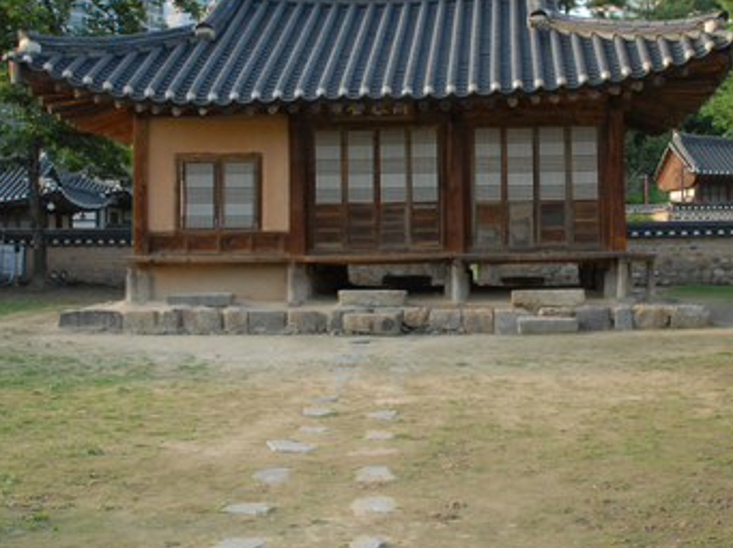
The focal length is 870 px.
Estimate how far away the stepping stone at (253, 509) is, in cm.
484.4
